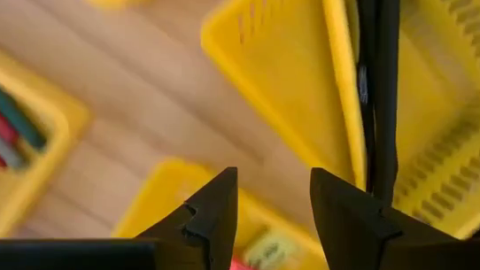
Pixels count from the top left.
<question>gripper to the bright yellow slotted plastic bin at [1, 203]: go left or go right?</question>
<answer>Left.</answer>
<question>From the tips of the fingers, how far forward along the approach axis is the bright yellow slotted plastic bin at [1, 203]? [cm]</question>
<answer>About 4.5 cm.</answer>
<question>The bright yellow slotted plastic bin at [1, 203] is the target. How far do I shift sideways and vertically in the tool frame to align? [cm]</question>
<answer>Left by 15.6 cm and down by 4.3 cm.</answer>
